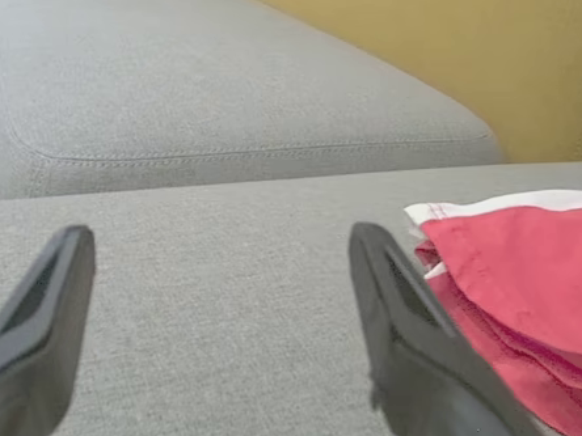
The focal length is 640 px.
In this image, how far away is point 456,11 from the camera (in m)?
0.857

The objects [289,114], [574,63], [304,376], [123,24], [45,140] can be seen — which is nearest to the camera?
[304,376]

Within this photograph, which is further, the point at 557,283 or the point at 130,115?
the point at 130,115

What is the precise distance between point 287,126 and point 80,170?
207mm

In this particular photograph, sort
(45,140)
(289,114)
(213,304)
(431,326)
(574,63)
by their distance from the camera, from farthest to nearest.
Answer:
(574,63) > (289,114) > (45,140) > (213,304) > (431,326)

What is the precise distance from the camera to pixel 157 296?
0.932 feet

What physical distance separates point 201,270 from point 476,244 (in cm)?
12.8

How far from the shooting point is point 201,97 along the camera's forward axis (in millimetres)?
627

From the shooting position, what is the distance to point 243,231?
1.170 feet

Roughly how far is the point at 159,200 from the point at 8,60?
1.469 ft

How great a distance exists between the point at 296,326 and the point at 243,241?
0.080m

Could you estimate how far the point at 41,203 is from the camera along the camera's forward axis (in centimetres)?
36.4

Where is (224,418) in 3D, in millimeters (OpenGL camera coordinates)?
(-23, -70, -225)

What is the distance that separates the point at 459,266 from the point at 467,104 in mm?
604

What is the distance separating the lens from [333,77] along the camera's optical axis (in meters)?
0.736

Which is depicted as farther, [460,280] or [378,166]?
[378,166]

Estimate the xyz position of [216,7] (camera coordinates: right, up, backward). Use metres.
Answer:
(-0.120, 0.342, -1.018)

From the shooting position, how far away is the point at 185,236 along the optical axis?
343 mm

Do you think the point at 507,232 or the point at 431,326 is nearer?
the point at 431,326

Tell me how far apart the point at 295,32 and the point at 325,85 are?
0.915 feet

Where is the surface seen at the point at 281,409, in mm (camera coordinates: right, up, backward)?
(-4, -69, -232)

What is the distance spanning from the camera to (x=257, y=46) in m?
0.791

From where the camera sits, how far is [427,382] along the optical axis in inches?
3.17
